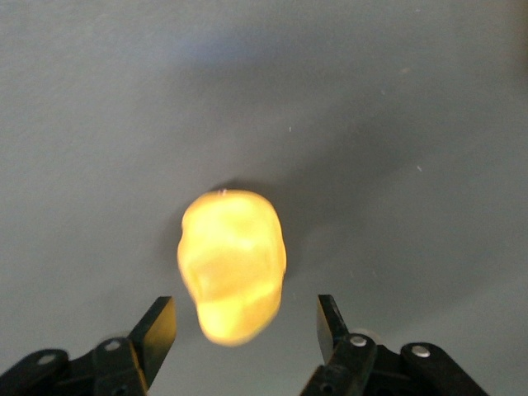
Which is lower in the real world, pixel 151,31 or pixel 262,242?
pixel 151,31
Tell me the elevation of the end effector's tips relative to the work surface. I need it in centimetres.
6.1 centimeters
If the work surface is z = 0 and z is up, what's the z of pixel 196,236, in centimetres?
3.3 centimeters
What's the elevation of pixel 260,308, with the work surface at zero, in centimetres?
4.7 centimeters
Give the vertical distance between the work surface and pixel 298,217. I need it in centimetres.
0.0 centimeters
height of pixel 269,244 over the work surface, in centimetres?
3.7 centimeters
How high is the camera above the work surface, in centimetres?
17.8 centimeters
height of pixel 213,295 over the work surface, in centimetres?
4.9 centimeters
